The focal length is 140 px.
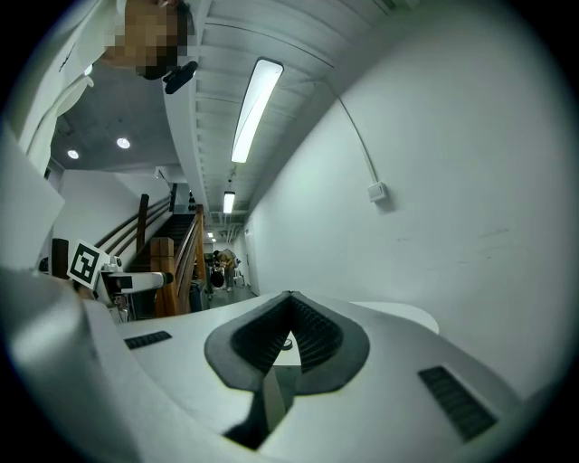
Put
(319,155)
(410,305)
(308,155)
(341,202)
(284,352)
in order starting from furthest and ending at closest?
(308,155) > (319,155) > (341,202) > (410,305) > (284,352)

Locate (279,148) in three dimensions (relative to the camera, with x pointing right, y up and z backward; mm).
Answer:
(-192, 1155, -1829)

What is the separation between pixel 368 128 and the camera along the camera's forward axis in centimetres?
66.0

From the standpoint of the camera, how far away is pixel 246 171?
235.4cm

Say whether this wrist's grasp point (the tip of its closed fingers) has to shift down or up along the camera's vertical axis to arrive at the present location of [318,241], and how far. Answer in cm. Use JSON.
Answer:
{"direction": "down", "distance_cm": 7.1}

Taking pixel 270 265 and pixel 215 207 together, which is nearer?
pixel 270 265

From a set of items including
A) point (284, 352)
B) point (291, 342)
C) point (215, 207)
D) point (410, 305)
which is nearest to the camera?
point (284, 352)

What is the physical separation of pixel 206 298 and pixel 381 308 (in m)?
2.895

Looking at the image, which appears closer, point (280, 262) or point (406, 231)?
point (406, 231)

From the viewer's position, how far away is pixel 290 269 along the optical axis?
1644 millimetres

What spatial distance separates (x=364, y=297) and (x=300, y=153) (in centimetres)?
141.9

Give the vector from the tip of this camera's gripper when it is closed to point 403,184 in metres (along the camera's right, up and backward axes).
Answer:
(0.553, 0.268, -0.440)

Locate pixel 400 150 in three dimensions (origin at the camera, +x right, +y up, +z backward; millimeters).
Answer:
(548, 391, -528)

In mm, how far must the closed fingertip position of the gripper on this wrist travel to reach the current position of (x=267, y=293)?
2825

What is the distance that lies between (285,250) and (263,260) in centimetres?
110.2

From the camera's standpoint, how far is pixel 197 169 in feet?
5.569

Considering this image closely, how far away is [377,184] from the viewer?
62.6 cm

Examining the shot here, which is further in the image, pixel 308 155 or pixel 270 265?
pixel 270 265

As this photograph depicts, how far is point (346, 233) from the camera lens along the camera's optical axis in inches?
34.90

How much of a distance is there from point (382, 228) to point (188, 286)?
256.0cm

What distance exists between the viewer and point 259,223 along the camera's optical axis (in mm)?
2836

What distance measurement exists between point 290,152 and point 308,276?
1429 millimetres

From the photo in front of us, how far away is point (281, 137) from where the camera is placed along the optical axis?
1665 millimetres

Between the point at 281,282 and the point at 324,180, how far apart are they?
4.983 ft

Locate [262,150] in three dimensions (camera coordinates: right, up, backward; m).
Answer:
(-0.448, 1.174, -1.891)

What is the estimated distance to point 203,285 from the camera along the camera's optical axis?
86.35 inches

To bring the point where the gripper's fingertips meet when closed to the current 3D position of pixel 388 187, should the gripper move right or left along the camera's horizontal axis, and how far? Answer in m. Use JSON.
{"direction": "right", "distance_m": 0.514}
